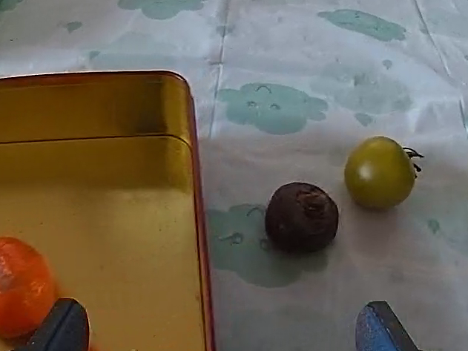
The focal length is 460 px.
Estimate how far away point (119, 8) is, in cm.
32.8
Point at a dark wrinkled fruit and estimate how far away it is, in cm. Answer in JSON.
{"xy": [302, 216], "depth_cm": 20.6}
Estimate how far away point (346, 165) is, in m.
0.229
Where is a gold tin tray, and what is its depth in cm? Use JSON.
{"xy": [84, 166], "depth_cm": 23.7}
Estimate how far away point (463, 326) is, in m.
0.197
